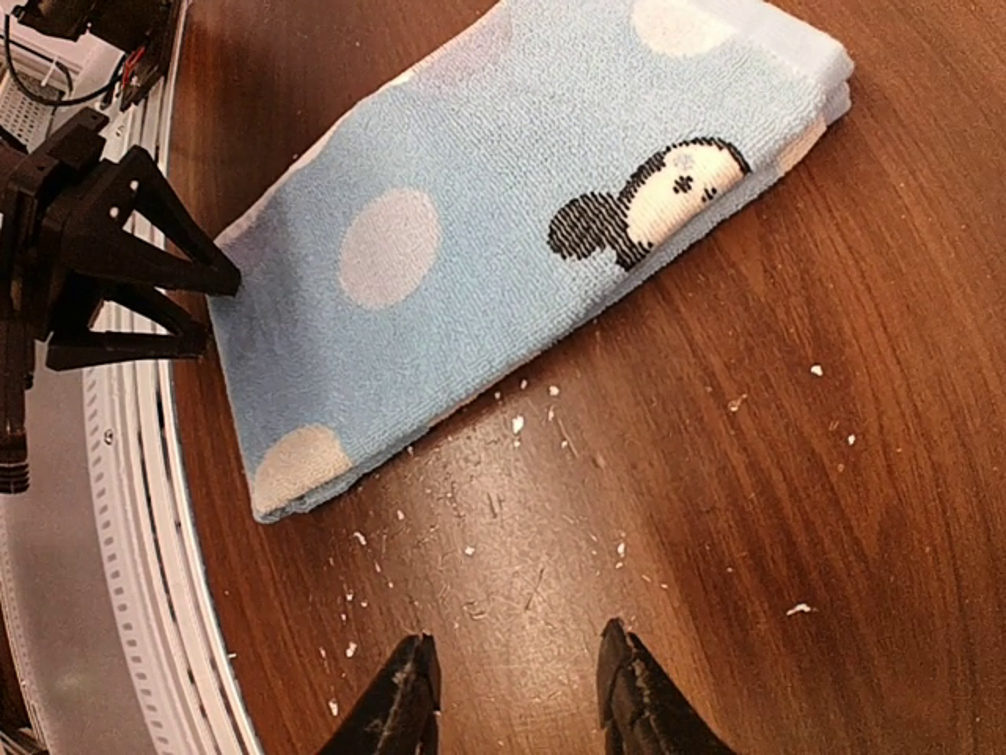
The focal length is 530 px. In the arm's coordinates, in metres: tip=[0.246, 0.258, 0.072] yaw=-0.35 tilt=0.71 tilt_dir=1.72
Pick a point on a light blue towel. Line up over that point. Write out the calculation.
Light blue towel: pixel (497, 195)
Where the gripper would land: (599, 593)
Offset right in the picture ≈ -0.022 m
Offset up in the picture ≈ 0.123 m
Picture right, in the arm's axes = (cos(yaw), sin(yaw)) = (cos(-0.35), sin(-0.35)) = (0.939, -0.343)
Picture up, in the arm's axes = (-sin(yaw), cos(yaw)) = (0.343, 0.939)
Move = offset right × picture right + offset up × picture up = -0.022 × (0.939, -0.343) + 0.123 × (0.343, 0.939) = (0.022, 0.123) m
New position = tip + move = (0.246, 0.258) + (0.022, 0.123) = (0.268, 0.381) m
Length of the move = √(0.022² + 0.123²) = 0.125 m
Lined up to begin with (within 0.02 m)? 0.125 ≥ 0.02, so no
